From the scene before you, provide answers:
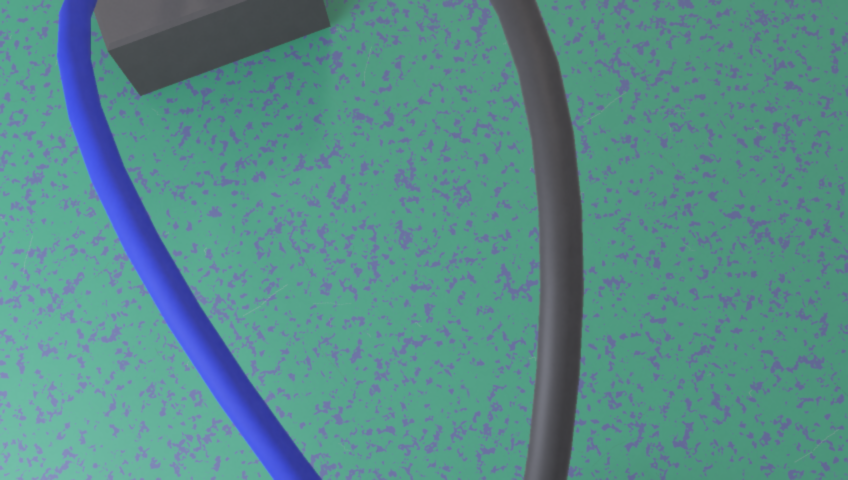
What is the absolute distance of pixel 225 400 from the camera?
0.391 metres

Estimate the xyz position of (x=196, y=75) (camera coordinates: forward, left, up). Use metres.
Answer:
(0.672, 0.098, 0.071)

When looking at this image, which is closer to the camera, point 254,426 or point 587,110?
point 254,426

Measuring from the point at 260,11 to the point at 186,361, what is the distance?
147 millimetres

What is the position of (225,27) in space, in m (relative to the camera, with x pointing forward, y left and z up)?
(0.633, 0.080, 0.086)

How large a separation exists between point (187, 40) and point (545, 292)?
311 millimetres

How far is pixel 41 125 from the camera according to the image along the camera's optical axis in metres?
0.673

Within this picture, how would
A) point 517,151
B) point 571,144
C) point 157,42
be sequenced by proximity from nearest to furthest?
point 571,144 < point 157,42 < point 517,151

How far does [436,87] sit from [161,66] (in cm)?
11.6

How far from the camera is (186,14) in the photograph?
2.010ft

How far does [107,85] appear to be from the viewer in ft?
2.216

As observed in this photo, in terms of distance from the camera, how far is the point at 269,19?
64.2 cm

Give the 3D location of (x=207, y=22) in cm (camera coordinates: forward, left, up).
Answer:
(62.2, 8.6, 8.6)

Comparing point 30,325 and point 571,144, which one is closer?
point 571,144

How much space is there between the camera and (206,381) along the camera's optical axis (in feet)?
1.290

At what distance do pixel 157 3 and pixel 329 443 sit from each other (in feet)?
0.622

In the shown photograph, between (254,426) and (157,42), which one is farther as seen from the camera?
(157,42)

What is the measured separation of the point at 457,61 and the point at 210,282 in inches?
5.56

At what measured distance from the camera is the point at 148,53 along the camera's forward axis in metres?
0.630

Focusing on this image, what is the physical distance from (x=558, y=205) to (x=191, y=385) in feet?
1.049

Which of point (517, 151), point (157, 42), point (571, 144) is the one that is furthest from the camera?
point (517, 151)

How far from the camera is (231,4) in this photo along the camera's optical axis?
24.19 inches

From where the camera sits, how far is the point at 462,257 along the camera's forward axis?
654mm
